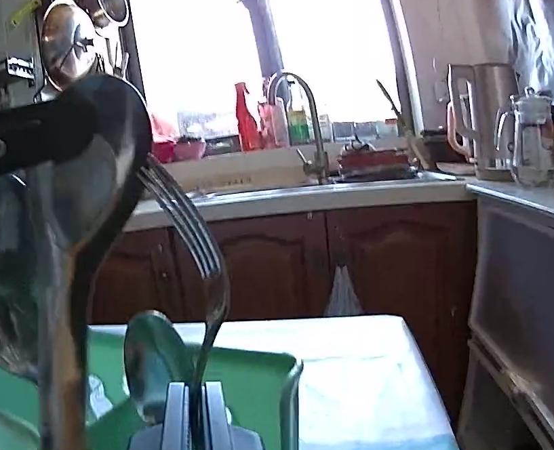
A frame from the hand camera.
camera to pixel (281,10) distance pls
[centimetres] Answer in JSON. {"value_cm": 152.0}
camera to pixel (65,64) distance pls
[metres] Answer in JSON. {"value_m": 1.091}
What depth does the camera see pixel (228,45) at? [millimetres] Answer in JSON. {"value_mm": 1557}
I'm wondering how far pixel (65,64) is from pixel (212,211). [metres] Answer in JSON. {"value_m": 0.693}
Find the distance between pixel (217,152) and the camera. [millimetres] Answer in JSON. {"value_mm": 1542}
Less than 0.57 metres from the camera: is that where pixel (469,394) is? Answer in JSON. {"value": false}
